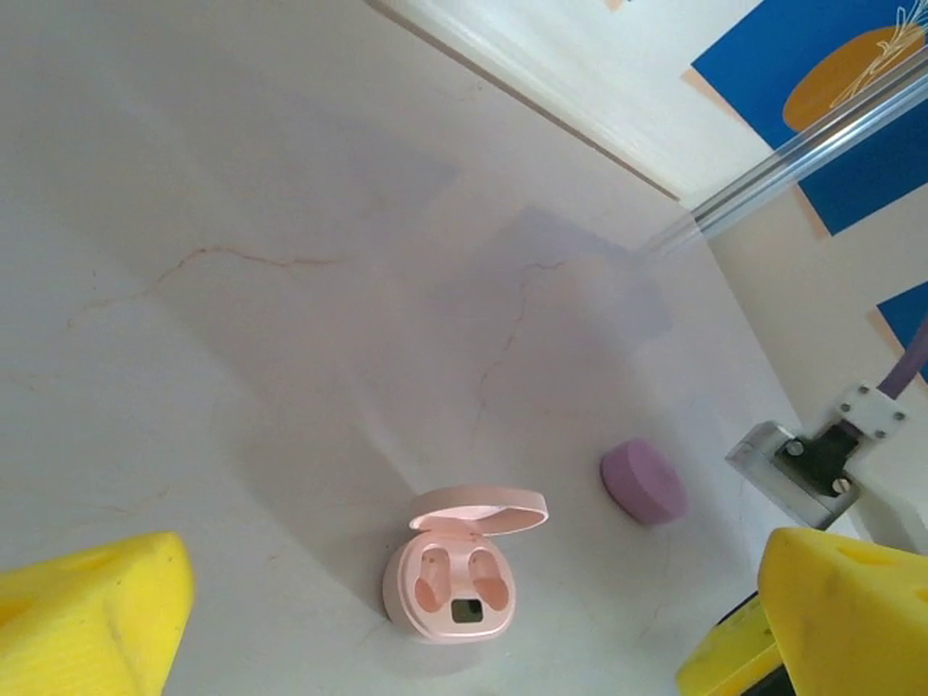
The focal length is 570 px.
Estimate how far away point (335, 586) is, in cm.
20.7
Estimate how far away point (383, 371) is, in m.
0.275
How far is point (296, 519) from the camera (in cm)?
20.9
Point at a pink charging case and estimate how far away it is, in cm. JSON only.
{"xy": [450, 587], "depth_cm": 21.8}
